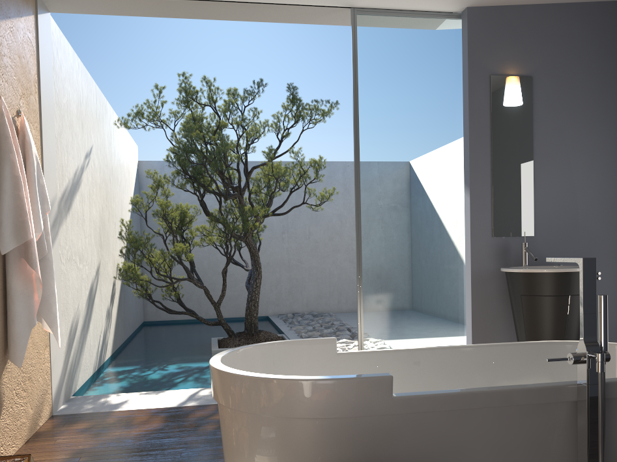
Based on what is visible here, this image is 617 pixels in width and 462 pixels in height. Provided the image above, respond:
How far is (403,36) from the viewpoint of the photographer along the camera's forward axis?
463cm

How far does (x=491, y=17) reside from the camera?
464cm

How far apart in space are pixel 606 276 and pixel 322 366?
315 centimetres

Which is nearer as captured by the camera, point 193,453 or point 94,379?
point 193,453

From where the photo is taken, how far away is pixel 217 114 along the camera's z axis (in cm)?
653

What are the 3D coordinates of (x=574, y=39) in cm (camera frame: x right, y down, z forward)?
(214, -154, 476)

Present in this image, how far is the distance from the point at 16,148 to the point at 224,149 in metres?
2.79

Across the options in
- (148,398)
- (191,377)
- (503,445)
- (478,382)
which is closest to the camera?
(503,445)

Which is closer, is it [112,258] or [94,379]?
[94,379]

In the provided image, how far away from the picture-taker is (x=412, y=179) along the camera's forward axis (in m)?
4.60

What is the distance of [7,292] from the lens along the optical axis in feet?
10.6

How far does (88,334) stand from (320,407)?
13.6ft

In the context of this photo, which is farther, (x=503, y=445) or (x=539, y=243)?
(x=539, y=243)

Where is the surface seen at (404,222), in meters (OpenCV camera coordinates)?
(0.76, -0.07, 4.58)

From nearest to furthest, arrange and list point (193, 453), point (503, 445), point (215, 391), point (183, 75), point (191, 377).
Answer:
point (503, 445) → point (215, 391) → point (193, 453) → point (191, 377) → point (183, 75)

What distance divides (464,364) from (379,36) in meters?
2.81

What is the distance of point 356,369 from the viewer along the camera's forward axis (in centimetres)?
275

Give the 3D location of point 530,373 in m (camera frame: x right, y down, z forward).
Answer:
(1.13, 0.73, 2.88)

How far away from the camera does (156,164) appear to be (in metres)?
10.00

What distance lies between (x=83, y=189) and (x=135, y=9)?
180 centimetres

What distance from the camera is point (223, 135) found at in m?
6.85

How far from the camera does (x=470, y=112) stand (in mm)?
4583

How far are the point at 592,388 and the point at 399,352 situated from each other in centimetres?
99
